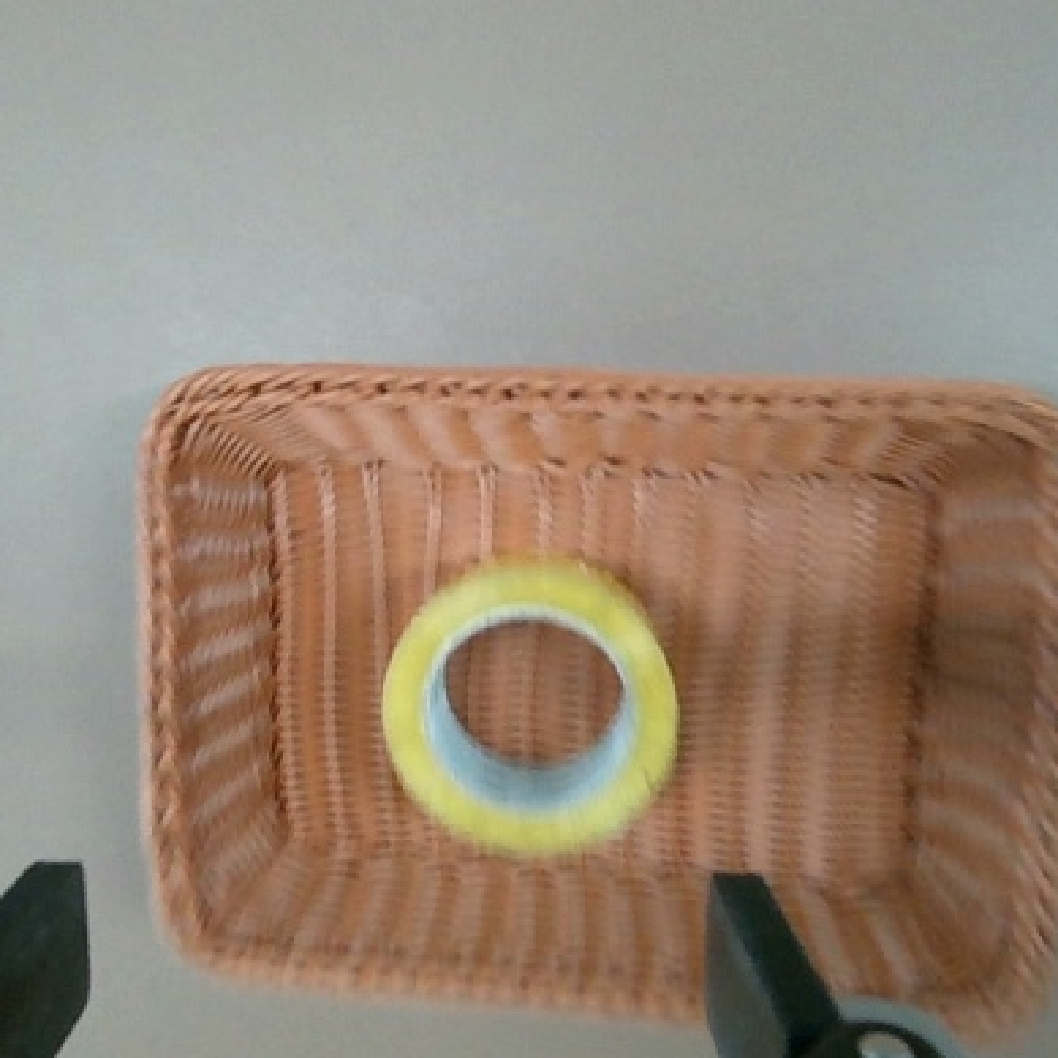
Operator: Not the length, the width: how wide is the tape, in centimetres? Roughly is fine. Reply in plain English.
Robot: The estimated width of the tape is 11 cm.
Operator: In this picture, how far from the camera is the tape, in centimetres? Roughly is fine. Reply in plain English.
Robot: As far as I can tell, the tape is 41 cm from the camera.
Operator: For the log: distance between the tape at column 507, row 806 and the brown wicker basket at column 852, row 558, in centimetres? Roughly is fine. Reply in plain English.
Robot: As the crow flies, the tape at column 507, row 806 to the brown wicker basket at column 852, row 558 is 17 cm.
